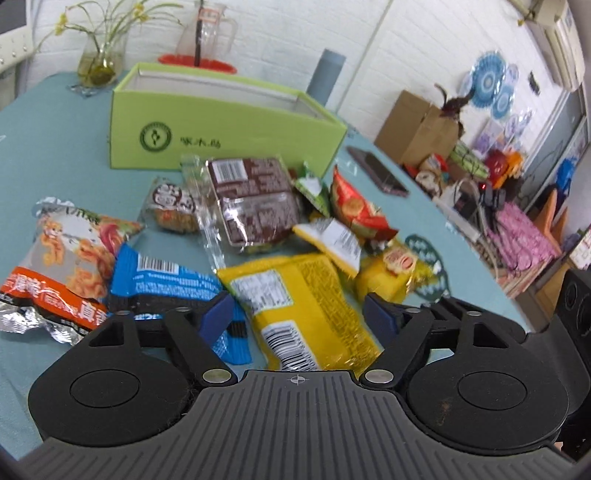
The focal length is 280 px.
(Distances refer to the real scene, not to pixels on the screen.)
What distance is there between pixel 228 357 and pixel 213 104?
0.768 ft

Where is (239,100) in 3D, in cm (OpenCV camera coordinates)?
(-10.1, -21.4, 40.5)

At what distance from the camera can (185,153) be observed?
0.912 feet

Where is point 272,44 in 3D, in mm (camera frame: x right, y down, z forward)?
(-78, -506, 620)

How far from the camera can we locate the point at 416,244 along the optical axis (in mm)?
377

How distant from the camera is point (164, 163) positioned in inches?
10.81

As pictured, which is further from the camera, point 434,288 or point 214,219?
point 434,288

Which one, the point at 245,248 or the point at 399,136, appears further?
the point at 399,136

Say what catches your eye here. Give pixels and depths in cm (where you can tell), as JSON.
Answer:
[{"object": "large yellow packet", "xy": [306, 306], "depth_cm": 18.0}, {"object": "orange-grey bag", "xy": [62, 258]}, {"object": "flower vase", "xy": [98, 59], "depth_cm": 36.3}, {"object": "green box", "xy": [221, 125], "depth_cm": 27.2}, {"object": "blue packet", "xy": [166, 284], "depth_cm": 15.7}, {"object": "brown packet", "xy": [255, 203], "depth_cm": 23.5}]

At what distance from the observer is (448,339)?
0.084 meters

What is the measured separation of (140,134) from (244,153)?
123 mm

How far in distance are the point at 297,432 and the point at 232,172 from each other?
0.215m

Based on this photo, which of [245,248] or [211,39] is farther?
[211,39]

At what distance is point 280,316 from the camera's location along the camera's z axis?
0.170m

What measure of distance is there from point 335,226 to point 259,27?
63.3cm

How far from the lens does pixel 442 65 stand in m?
0.819

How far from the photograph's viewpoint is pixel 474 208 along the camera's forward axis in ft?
2.352

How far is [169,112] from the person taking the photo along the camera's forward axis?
9.34 inches
